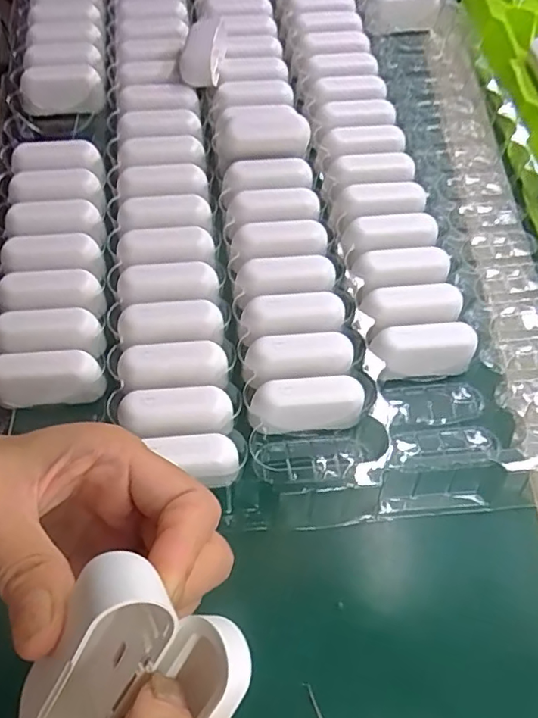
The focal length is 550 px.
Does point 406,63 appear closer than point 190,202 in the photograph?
No

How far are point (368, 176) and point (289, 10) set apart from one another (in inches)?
8.45

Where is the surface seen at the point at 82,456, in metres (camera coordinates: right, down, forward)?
(-0.063, 0.034, 0.177)

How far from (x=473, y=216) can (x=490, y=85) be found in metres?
0.121

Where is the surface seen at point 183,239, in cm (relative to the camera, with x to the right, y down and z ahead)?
(-5.7, -7.2, 37.3)

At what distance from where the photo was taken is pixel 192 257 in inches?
14.36

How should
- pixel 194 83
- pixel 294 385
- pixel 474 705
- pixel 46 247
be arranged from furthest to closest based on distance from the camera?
1. pixel 474 705
2. pixel 194 83
3. pixel 46 247
4. pixel 294 385

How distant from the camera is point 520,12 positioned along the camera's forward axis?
597mm

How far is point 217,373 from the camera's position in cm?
31.6

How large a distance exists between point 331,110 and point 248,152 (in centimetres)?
8.3

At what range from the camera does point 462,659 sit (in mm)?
696

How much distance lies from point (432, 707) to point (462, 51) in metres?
0.737

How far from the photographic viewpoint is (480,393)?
350 mm

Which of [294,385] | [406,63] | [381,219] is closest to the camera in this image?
[294,385]

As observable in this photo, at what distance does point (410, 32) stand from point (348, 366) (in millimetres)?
375

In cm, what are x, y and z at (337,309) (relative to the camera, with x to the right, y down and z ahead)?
(3.9, -2.5, 34.7)

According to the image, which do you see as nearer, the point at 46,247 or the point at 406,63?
the point at 46,247

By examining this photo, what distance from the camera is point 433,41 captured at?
1.866 feet

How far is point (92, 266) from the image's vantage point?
0.358 meters

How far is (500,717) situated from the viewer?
65.0 centimetres

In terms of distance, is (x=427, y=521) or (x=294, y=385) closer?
(x=294, y=385)

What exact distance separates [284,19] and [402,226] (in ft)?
0.853

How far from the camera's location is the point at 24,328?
1.052ft
